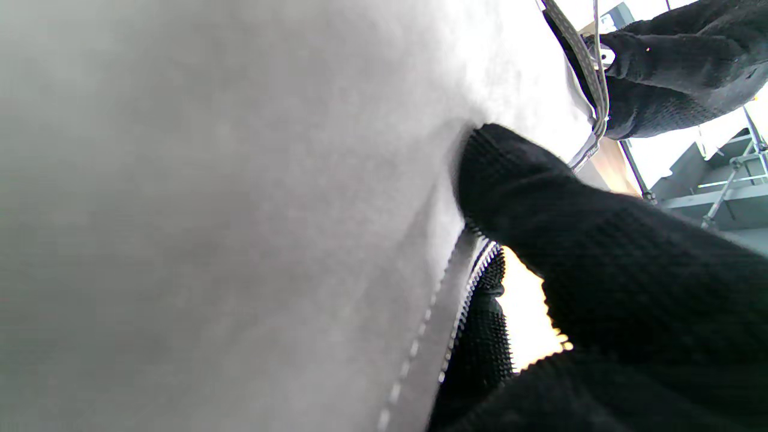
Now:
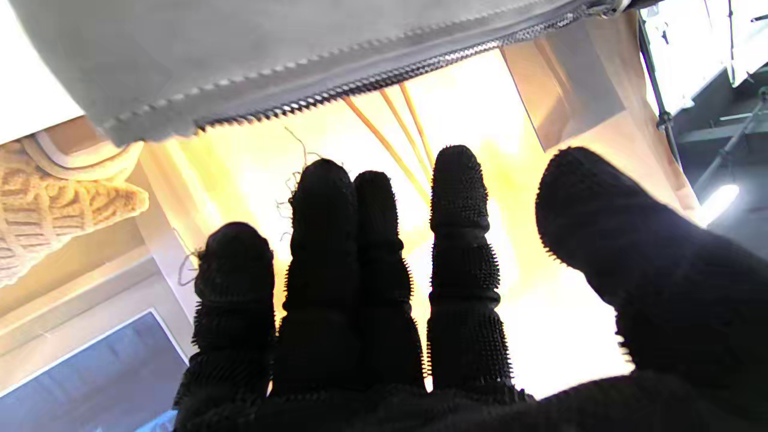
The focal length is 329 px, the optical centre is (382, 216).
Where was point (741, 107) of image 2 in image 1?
[716, 174]
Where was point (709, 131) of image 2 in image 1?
[690, 197]
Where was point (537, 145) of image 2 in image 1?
hidden
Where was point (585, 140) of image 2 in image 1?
hidden
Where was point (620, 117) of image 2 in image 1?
hidden
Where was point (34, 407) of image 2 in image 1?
out of view
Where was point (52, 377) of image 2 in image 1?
out of view
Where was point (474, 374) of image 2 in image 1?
on the gripper
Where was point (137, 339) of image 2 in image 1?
out of view
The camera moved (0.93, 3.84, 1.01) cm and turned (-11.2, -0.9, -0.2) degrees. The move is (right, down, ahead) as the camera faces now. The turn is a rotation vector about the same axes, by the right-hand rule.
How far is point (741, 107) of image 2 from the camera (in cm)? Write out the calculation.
In image 1: (716, 174)
Lens distortion: too large to triangulate
Estimated depth ~ 429.8 cm
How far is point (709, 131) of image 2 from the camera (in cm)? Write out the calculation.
In image 1: (690, 197)
Lens distortion: small
With the camera's turn undone = (690, 197) rotated by (11.2, 0.9, 0.2) degrees = (710, 131)
Disparity in x = 710 - 709 = 1 px, too small to triangulate
Estimated depth ~ 430.4 cm
